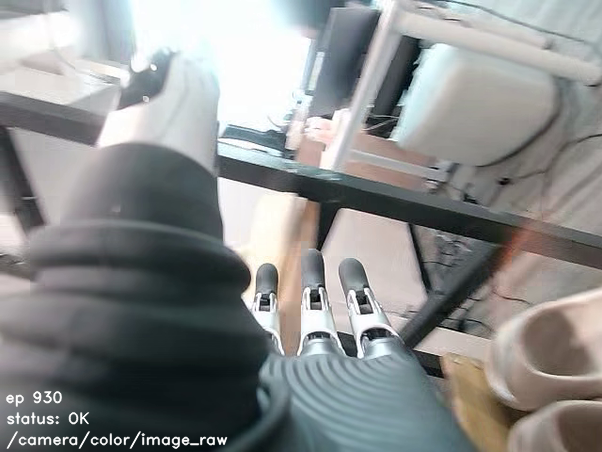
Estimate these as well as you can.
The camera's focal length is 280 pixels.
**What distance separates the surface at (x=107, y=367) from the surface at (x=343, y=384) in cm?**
5.0 cm

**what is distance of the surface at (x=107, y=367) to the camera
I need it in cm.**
4.0 cm

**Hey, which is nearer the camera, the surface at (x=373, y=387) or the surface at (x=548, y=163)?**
The surface at (x=373, y=387)

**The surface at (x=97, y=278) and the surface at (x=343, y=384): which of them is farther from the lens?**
The surface at (x=343, y=384)

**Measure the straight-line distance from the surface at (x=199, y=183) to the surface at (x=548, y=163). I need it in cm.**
122.6 cm

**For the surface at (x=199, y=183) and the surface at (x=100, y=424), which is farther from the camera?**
The surface at (x=199, y=183)

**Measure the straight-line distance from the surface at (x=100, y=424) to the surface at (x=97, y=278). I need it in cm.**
2.0 cm

